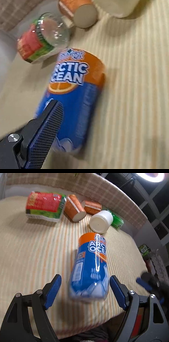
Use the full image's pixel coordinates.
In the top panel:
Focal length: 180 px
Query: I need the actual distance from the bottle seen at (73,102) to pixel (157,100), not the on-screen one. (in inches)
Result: 3.5 inches.
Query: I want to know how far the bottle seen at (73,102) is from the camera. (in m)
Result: 0.192 meters.
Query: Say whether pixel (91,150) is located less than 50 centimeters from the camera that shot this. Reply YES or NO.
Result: YES.
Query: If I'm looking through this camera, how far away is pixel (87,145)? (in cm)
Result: 20.8 centimeters.
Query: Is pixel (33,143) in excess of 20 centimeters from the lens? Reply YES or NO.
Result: NO.
